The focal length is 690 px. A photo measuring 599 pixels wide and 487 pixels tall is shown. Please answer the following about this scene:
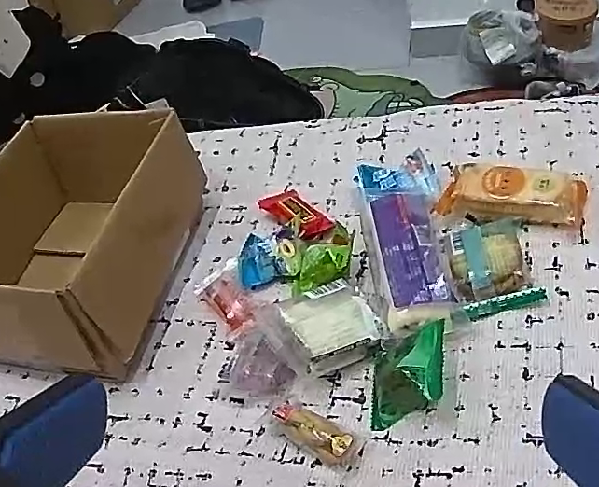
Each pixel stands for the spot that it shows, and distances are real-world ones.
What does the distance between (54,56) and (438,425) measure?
149.1 cm

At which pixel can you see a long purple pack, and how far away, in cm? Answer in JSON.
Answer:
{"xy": [401, 250], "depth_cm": 46.1}

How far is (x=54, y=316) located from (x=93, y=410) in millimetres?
330

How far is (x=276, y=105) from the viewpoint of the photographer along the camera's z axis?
1.34m

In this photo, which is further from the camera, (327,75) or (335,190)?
(327,75)

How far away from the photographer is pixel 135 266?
48.9cm

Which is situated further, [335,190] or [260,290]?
[335,190]

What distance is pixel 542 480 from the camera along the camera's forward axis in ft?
1.14

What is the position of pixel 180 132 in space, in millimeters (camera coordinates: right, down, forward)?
(-97, -90, 555)

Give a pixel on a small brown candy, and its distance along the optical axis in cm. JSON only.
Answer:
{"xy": [318, 432], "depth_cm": 39.3}

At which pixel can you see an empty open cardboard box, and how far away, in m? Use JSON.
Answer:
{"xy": [65, 240], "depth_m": 0.609}

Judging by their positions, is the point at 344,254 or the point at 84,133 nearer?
the point at 344,254

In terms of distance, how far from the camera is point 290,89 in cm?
137.6

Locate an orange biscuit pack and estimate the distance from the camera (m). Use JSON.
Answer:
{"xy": [512, 194], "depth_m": 0.474}

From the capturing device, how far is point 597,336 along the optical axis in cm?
40.3

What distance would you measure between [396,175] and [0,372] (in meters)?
0.35

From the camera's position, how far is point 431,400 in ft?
1.22

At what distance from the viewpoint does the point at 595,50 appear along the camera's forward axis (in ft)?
4.30

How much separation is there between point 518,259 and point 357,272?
11.7 centimetres

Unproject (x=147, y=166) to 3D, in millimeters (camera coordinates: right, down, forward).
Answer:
(-113, -57, 510)

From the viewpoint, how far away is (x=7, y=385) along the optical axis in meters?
0.50
